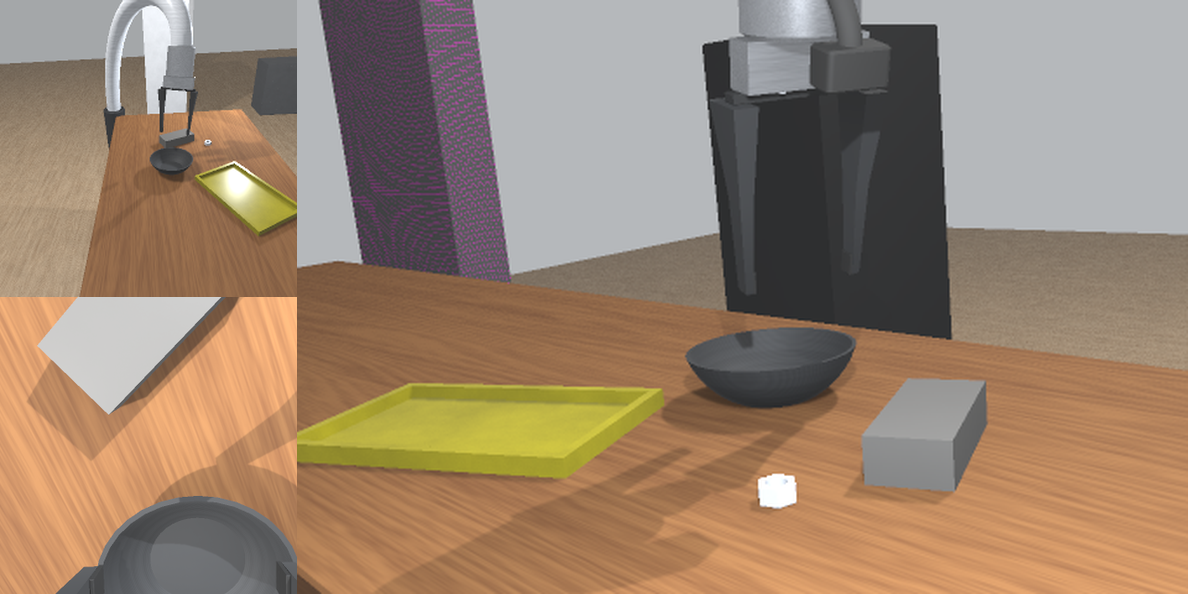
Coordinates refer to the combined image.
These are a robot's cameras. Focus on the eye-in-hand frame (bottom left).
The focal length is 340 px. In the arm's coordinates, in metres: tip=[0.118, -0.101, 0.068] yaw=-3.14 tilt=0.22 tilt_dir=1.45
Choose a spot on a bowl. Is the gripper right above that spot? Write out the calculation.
Bowl: at (196, 583)
Going straight down, the gripper lands at: (191, 504)
Error right in the picture ≈ 0.002 m
Error up in the picture ≈ -0.066 m
Picture right, in the arm's axes = (cos(yaw), sin(yaw)) = (cos(-3.14), sin(-3.14)) = (-1.000, -0.002)
Picture up, in the arm's axes = (-sin(yaw), cos(yaw)) = (0.002, -1.000)
Move = error right × picture right + error up × picture up = 0.002 × (-1.000, -0.002) + (-0.066) × (0.002, -1.000) = (-0.002, 0.066) m
New position = tip + move = (0.118, -0.101) + (-0.002, 0.066) = (0.116, -0.035) m
Length of the move = √((-0.002)² + 0.066²) = 0.066 m
Lined up (within 0.02 m)? 0.066 ≥ 0.02, so no
